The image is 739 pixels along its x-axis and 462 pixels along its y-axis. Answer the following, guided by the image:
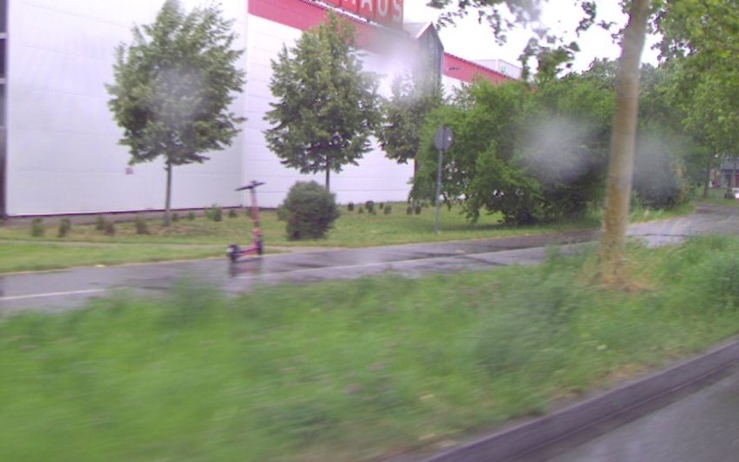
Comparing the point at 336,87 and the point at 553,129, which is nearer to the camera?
the point at 553,129

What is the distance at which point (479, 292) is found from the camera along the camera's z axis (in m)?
8.59

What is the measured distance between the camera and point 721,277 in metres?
10.3

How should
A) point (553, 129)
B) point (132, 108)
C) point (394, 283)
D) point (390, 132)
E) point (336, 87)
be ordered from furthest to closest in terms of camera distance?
point (390, 132), point (336, 87), point (553, 129), point (132, 108), point (394, 283)

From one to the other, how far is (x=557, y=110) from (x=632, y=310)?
64.0 ft

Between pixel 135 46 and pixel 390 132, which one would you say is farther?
pixel 390 132

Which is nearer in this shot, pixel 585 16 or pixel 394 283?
pixel 394 283

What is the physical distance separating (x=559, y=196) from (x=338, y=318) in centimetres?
2435

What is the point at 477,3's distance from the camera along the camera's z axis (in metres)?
15.3

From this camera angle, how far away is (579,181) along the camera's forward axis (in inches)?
1129

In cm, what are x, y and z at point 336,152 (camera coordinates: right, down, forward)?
(-123, -274, 3110)

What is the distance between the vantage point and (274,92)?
32.3 meters

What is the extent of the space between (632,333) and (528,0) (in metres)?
7.99

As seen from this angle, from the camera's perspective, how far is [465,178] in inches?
1202

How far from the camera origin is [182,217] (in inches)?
1075

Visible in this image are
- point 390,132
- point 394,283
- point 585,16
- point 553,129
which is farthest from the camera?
point 390,132

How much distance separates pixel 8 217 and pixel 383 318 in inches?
724

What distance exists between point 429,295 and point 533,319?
2314mm

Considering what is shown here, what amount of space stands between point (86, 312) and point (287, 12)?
1224 inches

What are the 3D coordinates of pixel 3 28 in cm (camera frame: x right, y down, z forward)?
(-1023, -545, 2293)

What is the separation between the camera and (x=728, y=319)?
9386mm

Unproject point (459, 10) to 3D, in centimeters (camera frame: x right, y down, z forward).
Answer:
(146, -355, 1462)

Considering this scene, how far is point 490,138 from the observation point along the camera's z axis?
2629 centimetres
